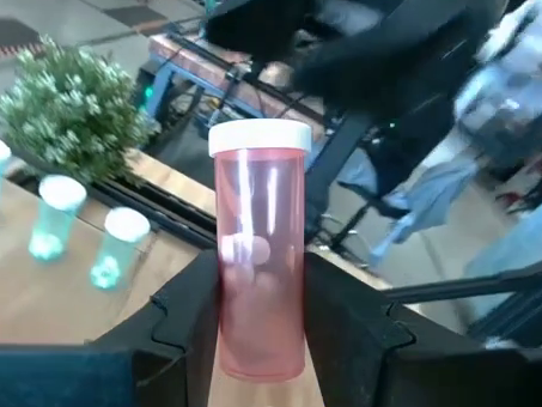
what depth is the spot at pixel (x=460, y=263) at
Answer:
roughly 3477 mm
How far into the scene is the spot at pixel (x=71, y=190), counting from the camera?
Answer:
roughly 254 mm
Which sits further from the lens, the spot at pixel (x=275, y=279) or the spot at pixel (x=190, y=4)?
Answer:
the spot at pixel (x=190, y=4)
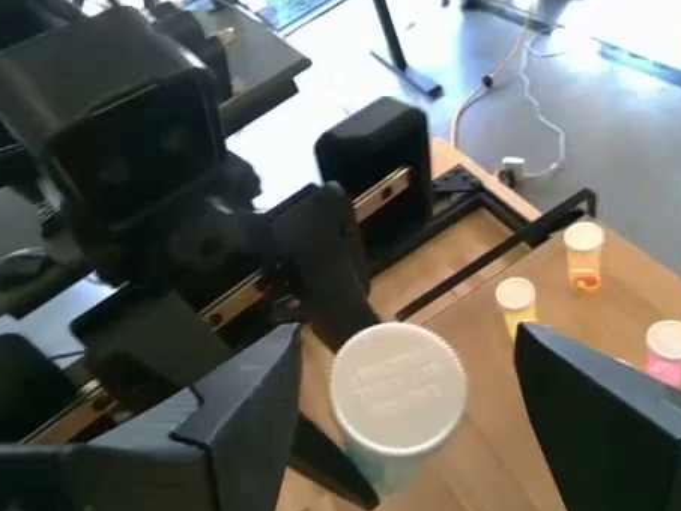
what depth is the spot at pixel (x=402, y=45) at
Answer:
roughly 2522 mm
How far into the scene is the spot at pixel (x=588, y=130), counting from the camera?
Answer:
roughly 1814 mm
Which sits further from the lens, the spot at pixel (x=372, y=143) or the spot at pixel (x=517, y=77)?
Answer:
the spot at pixel (x=517, y=77)
